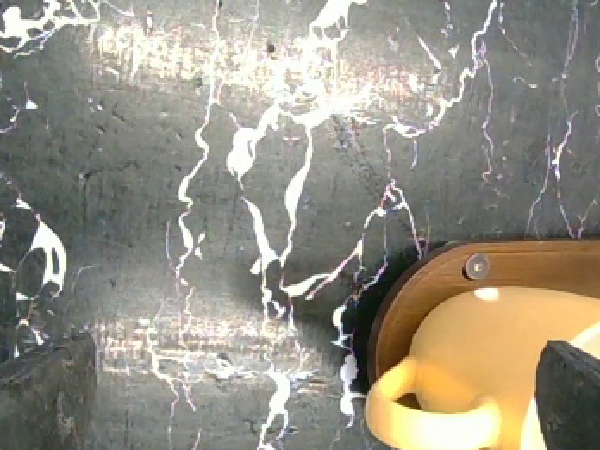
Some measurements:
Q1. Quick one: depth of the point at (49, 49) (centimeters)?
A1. about 29.3 cm

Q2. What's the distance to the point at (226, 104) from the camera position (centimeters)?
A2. about 31.5 cm

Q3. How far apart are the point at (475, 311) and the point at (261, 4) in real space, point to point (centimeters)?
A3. about 15.3 cm

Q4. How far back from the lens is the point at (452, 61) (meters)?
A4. about 0.344 m

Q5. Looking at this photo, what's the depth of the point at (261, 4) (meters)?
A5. about 0.316 m

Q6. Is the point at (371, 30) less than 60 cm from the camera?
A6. yes

